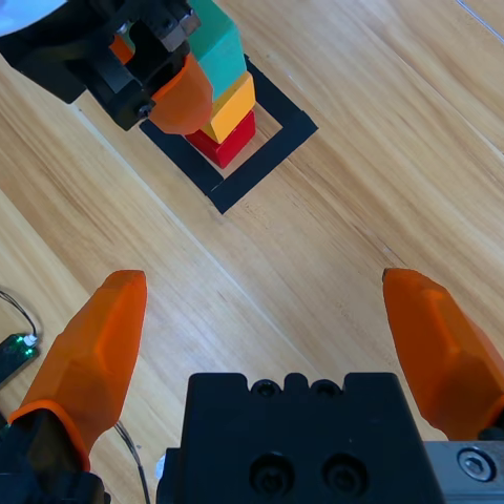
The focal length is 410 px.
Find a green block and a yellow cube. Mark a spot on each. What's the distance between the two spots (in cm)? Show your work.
Green block: at (214, 42), depth ≈ 18.1 cm
Yellow cube: at (235, 102), depth ≈ 25.7 cm
Offset across the image ≈ 0.7 cm
Depth offset = 25.7 - 18.1 = 7.6 cm
Distance = √(offset across the image² + depth offset²) = √(0.7² + 7.6²) = 7.6 cm
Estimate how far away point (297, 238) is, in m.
0.316
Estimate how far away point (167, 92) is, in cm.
15.8
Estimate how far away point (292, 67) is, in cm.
33.1
